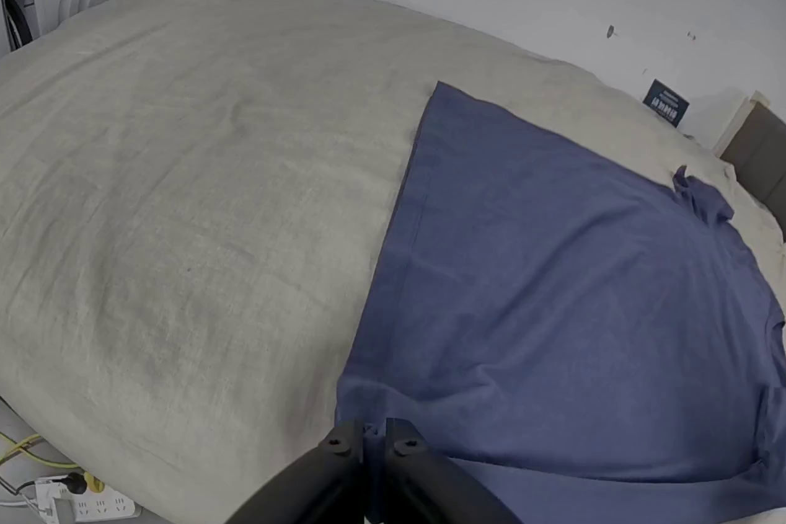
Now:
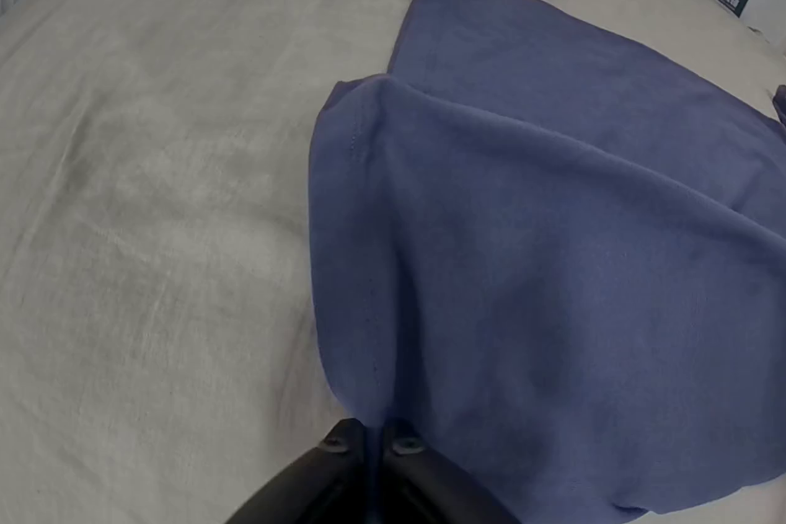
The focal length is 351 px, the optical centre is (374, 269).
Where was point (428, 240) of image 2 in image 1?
[438, 189]
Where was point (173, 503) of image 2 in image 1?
[310, 269]
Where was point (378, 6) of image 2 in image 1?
[412, 97]
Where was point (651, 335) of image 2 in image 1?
[544, 249]
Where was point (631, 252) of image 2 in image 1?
[532, 216]
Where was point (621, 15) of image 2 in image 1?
[554, 119]
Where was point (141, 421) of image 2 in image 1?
[297, 232]
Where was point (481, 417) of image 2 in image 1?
[462, 254]
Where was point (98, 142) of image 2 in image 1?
[255, 119]
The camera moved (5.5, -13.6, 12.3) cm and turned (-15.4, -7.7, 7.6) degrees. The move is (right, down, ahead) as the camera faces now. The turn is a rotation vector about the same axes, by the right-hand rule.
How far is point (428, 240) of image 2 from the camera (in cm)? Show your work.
Same point in image 1: (438, 189)
Lens distortion: small
Without the rotation = (438, 189) rotated by (15.4, 7.7, -7.6) degrees = (479, 63)
Parallax in y = 63 - 240 = -177 px
Pixels from centre = 63 - 269 = -206 px
Depth = (focal length * move down - pixels from centre * move ahead) / parallax = (351 * (-13.6) - (-206) * 12.3) / (-177) = (-4773.6 - (-2533.8)) / (-177) = -2239.8 / (-177) = 12.7 cm
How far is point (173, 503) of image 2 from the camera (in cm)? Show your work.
Same point in image 1: (310, 269)
Lens distortion: too large to triangulate
Depth ~ 9.1 cm
